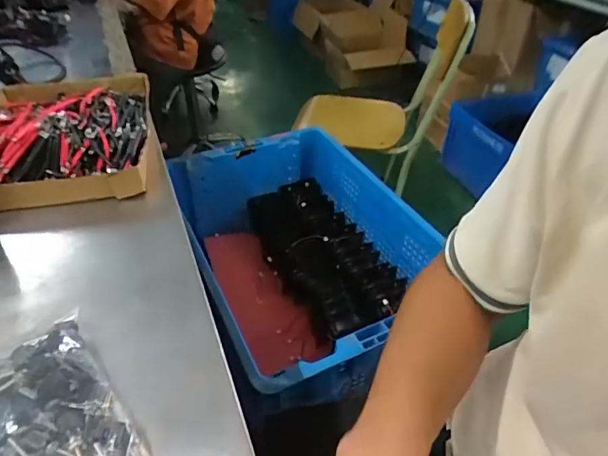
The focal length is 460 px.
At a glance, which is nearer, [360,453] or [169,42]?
[360,453]

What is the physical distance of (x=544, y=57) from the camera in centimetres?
185.4

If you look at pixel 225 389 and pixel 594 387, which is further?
pixel 225 389

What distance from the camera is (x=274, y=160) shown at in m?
1.035

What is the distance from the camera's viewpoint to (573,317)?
302mm

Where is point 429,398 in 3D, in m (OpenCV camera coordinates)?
(0.089, 0.121, 0.324)

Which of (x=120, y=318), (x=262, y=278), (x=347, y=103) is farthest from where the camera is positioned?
(x=347, y=103)

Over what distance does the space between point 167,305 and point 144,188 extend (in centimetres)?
18.3

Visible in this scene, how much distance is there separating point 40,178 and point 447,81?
98.9 cm

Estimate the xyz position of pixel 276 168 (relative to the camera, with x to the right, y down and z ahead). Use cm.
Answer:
(-6.3, -13.6, 104.4)

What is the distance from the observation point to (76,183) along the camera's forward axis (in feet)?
1.789

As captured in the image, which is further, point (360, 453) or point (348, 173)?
point (348, 173)

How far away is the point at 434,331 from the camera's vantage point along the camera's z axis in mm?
355

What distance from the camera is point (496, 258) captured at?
362 mm

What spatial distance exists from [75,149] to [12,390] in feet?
1.055

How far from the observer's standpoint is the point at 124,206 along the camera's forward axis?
1.871ft

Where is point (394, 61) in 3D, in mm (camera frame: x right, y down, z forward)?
(481, -884, 2436)

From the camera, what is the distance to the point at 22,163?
0.570m

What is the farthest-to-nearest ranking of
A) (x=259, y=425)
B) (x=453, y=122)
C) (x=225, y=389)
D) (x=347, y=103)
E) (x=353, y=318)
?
(x=453, y=122), (x=347, y=103), (x=353, y=318), (x=259, y=425), (x=225, y=389)

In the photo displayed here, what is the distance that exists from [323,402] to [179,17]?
143.3 cm

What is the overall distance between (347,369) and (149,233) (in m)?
0.329

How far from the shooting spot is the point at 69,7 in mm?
1475

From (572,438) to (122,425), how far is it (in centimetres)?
30.9
